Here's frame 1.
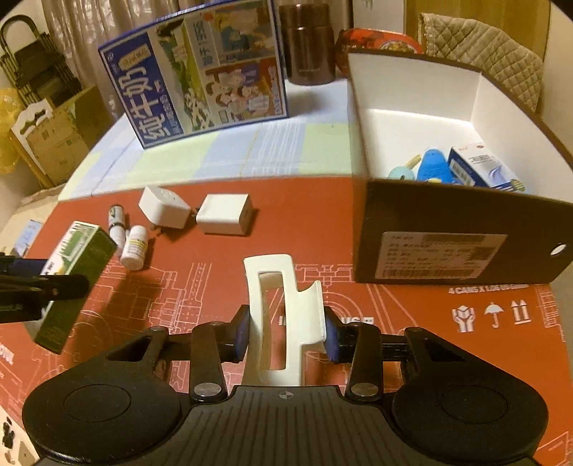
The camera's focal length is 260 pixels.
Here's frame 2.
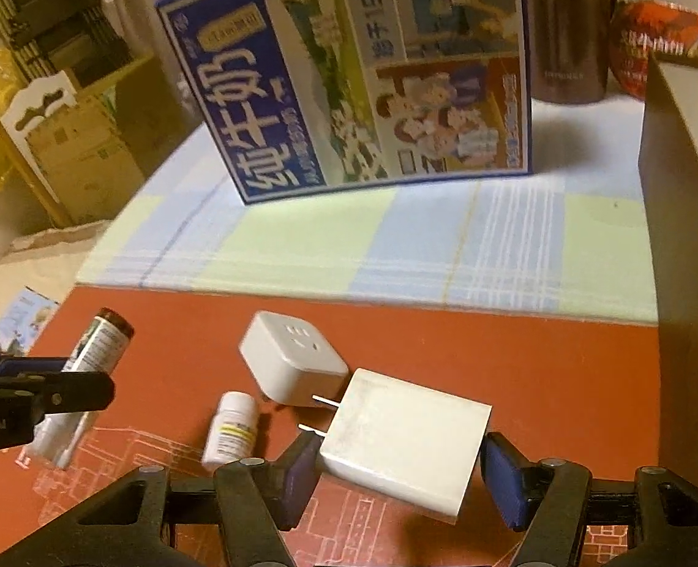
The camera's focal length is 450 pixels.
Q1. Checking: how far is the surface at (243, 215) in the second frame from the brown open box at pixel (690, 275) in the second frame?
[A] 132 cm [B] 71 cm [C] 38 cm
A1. C

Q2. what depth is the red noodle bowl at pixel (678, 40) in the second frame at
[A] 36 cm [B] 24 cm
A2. A

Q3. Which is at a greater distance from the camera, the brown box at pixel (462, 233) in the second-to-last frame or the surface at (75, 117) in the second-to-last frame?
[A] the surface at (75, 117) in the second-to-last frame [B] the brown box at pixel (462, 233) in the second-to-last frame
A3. A

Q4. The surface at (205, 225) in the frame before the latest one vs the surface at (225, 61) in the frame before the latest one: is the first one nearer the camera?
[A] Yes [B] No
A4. A

